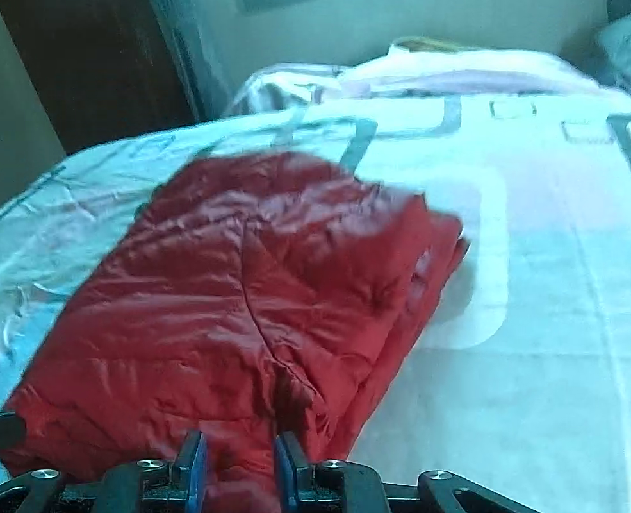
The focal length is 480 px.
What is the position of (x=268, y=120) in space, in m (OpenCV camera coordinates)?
(-0.068, -0.213, 0.722)

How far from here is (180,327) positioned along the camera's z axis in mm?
232

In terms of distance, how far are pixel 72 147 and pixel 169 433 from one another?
2828 millimetres

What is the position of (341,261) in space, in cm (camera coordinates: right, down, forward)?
(1.4, 0.3, 25.5)

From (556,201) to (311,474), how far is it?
1.256 feet

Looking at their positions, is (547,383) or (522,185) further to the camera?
(522,185)

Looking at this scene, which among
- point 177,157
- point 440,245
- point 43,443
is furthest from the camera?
point 177,157

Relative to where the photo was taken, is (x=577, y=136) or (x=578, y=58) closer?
(x=577, y=136)

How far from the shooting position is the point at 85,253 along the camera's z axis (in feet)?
1.627

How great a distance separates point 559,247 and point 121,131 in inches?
97.46

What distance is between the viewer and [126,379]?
213mm

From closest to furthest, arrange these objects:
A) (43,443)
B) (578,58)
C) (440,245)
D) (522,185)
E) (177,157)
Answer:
1. (43,443)
2. (440,245)
3. (522,185)
4. (177,157)
5. (578,58)

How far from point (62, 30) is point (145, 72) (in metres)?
0.569

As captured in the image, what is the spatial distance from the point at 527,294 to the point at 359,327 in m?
0.150

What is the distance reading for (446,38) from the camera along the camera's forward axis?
1.628 metres

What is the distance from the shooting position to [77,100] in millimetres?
2331

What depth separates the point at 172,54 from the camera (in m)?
2.041

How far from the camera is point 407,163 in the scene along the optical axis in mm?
511

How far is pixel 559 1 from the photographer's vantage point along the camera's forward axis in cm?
141.0

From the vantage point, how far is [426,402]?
0.254 meters

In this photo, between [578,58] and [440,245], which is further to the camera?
[578,58]

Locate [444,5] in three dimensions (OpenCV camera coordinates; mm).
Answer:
(503, -937, 1562)
